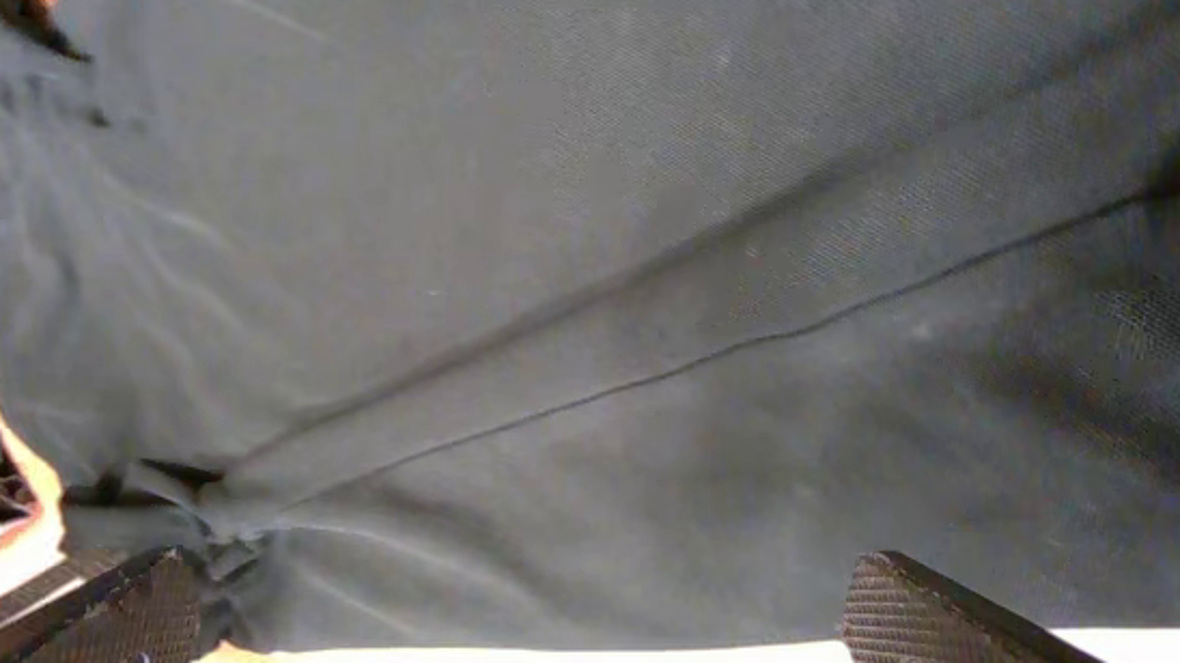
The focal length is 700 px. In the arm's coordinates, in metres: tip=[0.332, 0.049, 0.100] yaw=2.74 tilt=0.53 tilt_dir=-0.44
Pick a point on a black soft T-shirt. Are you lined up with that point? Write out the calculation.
Black soft T-shirt: pixel (567, 283)
Where the gripper would land: (738, 322)
Offset right in the picture ≈ -0.051 m
Offset up in the picture ≈ 0.001 m
Picture right, in the arm's axes = (cos(yaw), sin(yaw)) = (cos(2.74), sin(2.74)) = (-0.920, 0.391)
Picture up, in the arm's axes = (-sin(yaw), cos(yaw)) = (-0.391, -0.920)
Move = offset right * picture right + offset up * picture up = -0.051 * (-0.920, 0.391) + 0.001 * (-0.391, -0.920) = (0.047, -0.021) m
Goal = tip + move = (0.332, 0.049) + (0.047, -0.021) = (0.379, 0.028) m
Length of the move = sqrt(0.047^2 + (-0.021)^2) = 0.051 m
Lined up (within 0.02 m)? 0.051 >= 0.02, so no
